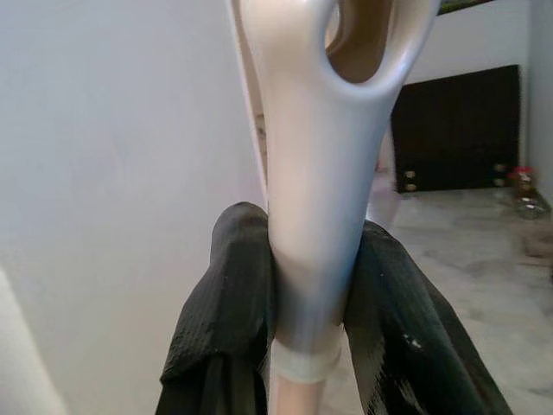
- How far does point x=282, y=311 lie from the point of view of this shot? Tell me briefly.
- 3.2 inches, roughly.
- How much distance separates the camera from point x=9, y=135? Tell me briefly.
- 15.3 inches or so.
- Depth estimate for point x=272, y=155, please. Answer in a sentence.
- Point x=272, y=155 sits about 2.6 inches away.
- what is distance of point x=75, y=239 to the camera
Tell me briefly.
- 17.7 inches.
